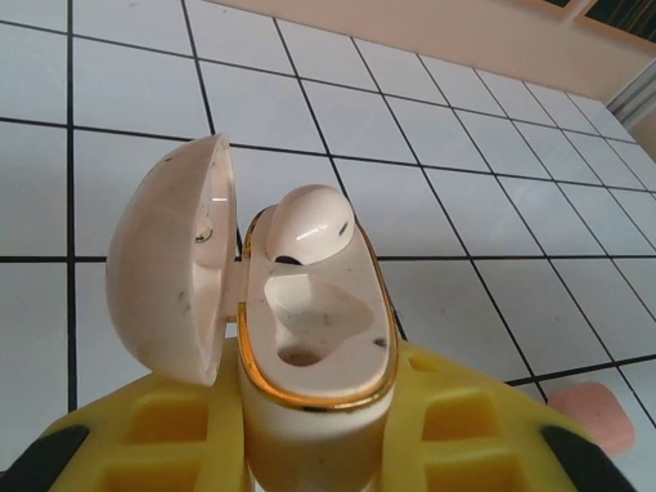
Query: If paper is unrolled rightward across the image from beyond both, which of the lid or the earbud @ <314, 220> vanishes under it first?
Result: The lid
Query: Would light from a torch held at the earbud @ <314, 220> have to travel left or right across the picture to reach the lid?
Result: Left
